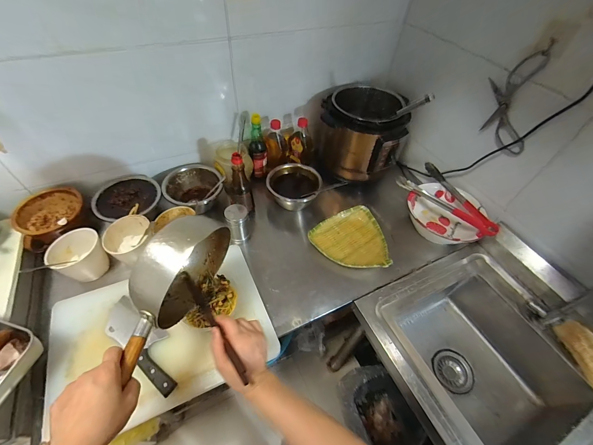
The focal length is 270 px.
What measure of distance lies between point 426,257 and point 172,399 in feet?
2.526

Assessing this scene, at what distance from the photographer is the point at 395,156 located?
886 mm

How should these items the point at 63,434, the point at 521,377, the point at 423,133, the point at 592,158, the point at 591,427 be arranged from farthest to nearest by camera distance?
the point at 423,133, the point at 521,377, the point at 591,427, the point at 592,158, the point at 63,434

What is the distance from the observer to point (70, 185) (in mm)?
757

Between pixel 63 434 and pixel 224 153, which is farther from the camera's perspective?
pixel 224 153

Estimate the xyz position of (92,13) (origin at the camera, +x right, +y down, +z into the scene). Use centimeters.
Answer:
(-43.0, -44.0, 57.4)

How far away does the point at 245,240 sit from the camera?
80.4 cm

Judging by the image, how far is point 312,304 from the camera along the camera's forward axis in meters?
0.701

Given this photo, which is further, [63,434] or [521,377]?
[521,377]

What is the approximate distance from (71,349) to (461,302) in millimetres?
1018

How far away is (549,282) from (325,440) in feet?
2.267

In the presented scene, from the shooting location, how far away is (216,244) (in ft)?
1.887

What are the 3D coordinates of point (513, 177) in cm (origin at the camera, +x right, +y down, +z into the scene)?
(55.2, -11.4, 69.4)

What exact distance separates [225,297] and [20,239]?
0.547 metres

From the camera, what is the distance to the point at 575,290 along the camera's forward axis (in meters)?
0.641

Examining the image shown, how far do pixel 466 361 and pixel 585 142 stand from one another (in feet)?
1.995

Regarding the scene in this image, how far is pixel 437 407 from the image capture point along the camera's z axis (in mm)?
558

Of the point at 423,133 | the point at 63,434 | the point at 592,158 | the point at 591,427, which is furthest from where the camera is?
the point at 423,133

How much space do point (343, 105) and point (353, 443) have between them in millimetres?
820

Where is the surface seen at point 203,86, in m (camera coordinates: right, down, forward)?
(-0.257, -0.376, 0.753)

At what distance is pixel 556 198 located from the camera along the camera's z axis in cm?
62.6

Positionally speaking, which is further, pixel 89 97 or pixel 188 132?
pixel 188 132

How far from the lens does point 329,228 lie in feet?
2.719
